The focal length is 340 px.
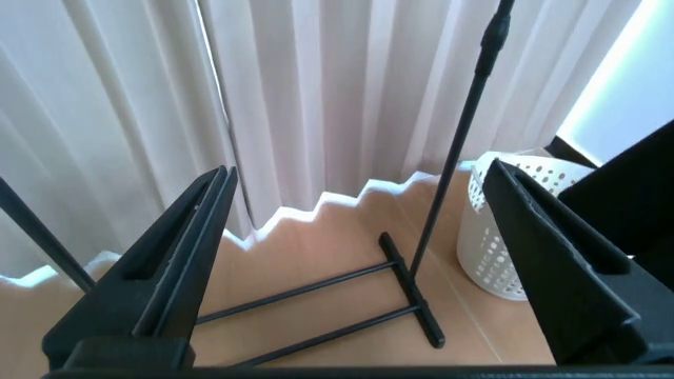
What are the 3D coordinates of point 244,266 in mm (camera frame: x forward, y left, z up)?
(1175, 304, -265)

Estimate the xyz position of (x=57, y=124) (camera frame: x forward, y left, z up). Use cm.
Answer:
(77.4, 62.9, 14.7)

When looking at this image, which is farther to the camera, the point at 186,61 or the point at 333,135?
the point at 333,135

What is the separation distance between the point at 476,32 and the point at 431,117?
32.6 cm

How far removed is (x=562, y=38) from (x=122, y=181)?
4.926 feet

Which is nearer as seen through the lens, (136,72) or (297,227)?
(136,72)

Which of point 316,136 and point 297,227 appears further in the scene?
point 297,227

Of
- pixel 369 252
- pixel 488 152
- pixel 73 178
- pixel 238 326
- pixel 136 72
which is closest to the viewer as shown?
pixel 136 72

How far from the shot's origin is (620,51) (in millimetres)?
1276

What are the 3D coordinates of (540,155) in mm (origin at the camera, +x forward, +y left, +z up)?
(1626, -986, 163)

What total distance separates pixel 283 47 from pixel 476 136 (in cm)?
92.8

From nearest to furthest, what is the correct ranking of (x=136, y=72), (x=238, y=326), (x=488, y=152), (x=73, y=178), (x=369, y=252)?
(x=136, y=72) → (x=73, y=178) → (x=238, y=326) → (x=369, y=252) → (x=488, y=152)

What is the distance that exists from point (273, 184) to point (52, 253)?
702mm

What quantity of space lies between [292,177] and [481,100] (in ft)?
2.486

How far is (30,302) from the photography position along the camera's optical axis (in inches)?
41.94

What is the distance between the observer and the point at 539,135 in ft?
5.134

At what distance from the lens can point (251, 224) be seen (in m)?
1.215

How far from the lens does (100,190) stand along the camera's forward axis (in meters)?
0.936

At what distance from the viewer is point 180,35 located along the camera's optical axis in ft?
2.406

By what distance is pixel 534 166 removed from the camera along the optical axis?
3.711ft

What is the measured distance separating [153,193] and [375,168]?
800 mm

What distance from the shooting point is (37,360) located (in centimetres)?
94.4

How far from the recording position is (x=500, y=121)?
4.676 feet
